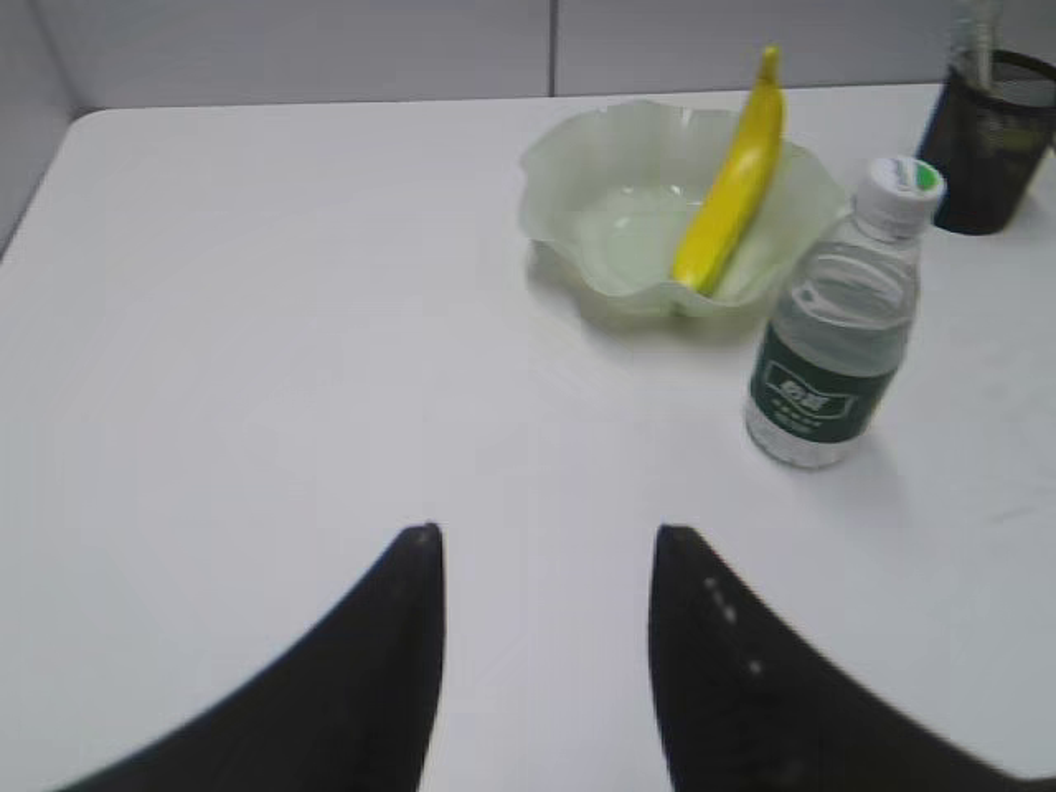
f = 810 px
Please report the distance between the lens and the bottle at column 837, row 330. The bottle at column 837, row 330 lies at roughly 371 mm from the camera.
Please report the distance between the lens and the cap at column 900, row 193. The cap at column 900, row 193 lies at roughly 328 mm from the camera.
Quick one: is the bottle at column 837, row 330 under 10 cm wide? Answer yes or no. Yes.
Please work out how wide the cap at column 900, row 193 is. A grasp on the cap at column 900, row 193 requires a jaw opening of about 31 mm.
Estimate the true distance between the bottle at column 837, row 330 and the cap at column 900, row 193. The distance from the bottle at column 837, row 330 to the cap at column 900, row 193 is 69 mm.
